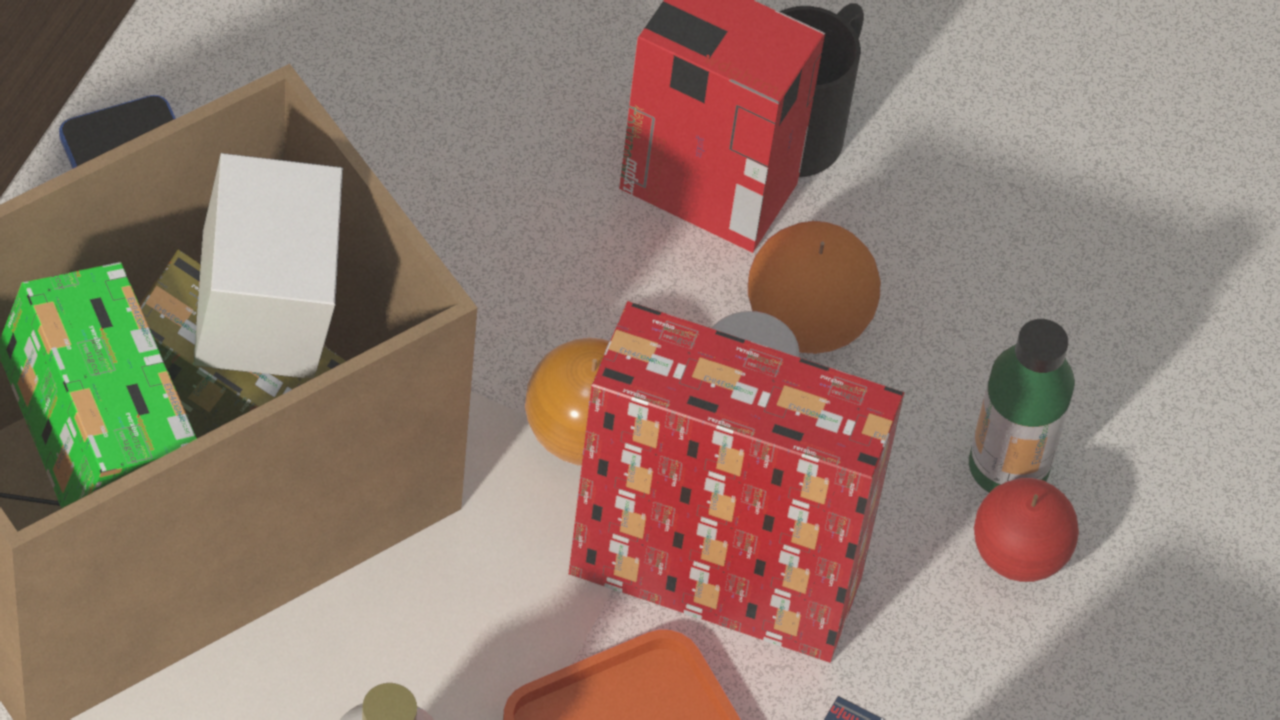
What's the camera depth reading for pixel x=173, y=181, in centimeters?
261
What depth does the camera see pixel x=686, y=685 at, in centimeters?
265
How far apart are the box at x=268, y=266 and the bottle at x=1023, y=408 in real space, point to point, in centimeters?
47
